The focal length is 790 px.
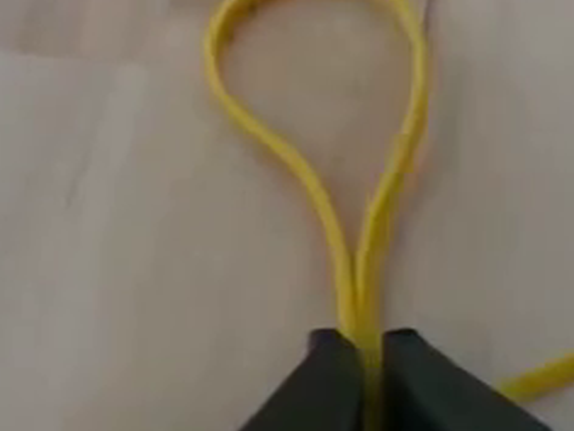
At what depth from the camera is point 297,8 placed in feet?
0.426

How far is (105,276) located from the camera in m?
0.115

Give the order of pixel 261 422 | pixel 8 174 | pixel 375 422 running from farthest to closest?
pixel 8 174, pixel 375 422, pixel 261 422

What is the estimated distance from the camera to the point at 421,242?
113 millimetres

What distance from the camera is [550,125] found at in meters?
0.118

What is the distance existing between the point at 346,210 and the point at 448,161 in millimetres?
17

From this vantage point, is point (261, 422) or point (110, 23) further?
point (110, 23)

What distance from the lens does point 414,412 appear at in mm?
83

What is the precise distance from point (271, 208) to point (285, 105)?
0.057 ft

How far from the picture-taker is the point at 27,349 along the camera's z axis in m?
0.112

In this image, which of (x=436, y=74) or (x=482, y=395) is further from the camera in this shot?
(x=436, y=74)

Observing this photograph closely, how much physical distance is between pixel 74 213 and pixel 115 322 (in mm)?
19

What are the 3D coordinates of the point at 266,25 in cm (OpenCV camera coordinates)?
(-0.3, -3.1, 12.9)

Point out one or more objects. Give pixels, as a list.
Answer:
- yellow rubber band (329, 54)

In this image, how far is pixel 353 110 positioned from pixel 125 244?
0.132ft

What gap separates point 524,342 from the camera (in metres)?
0.107

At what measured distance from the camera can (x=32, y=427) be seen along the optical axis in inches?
4.26

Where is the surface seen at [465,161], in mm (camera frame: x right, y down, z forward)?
(27, -8, 117)
